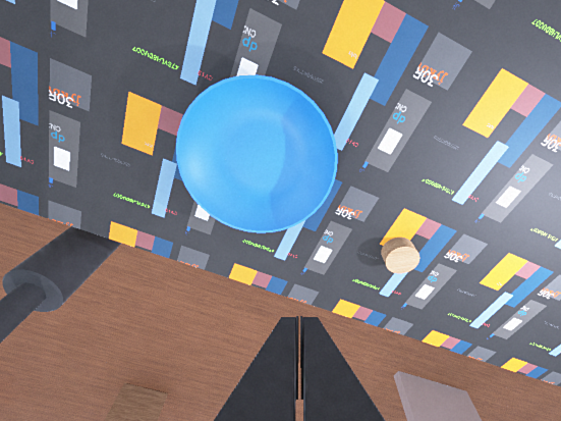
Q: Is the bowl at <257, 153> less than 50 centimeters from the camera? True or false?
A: true
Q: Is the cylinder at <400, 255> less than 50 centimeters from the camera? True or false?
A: true
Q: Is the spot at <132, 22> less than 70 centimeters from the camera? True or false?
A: true
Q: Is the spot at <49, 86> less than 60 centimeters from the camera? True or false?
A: true
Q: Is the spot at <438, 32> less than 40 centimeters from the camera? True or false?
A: true
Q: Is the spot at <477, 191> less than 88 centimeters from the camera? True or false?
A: true
